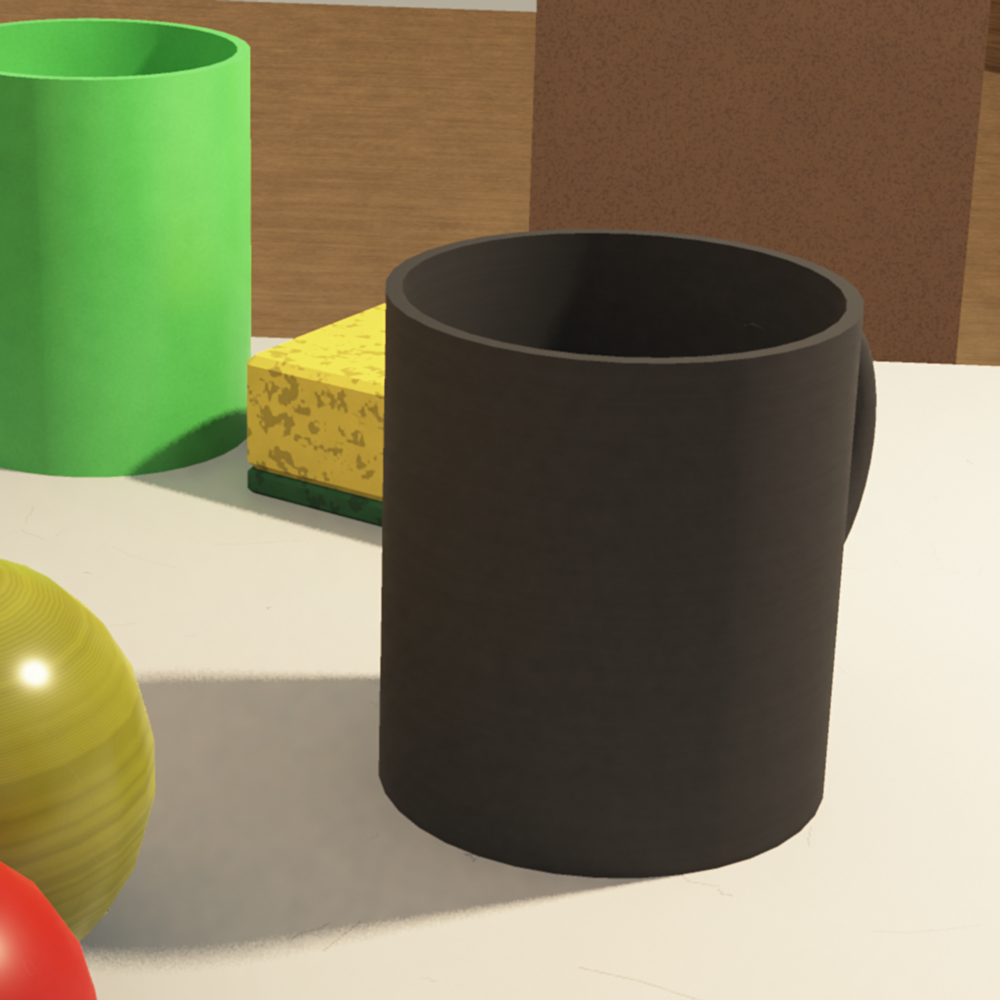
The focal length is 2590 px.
**Question:** Give the depth of the mug at pixel x=615, y=544 relative to the camera.
**Answer:** 0.43 meters.

**Question:** How far from the camera would you say the point at x=72, y=4 is?
**Answer:** 4.77 meters.

**Question:** Which is at less depth: the point at x=4, y=12 or the point at x=981, y=175?
**Answer:** The point at x=981, y=175.

**Question:** Determine the distance from the point at x=4, y=12 to the point at x=981, y=175.
**Answer:** 1.90 meters.

